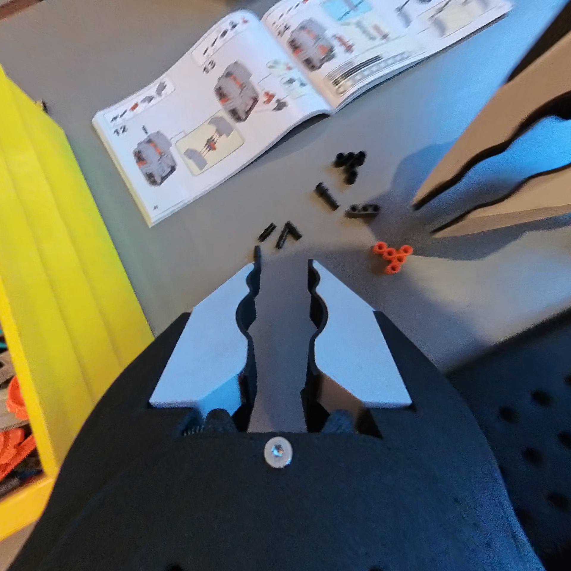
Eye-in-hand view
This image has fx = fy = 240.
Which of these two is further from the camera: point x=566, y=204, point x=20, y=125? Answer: Point x=20, y=125.
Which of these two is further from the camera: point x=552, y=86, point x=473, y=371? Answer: Point x=473, y=371.
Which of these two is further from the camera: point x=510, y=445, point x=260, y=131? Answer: Point x=260, y=131.
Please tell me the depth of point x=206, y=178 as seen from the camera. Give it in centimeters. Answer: About 20.2 cm.
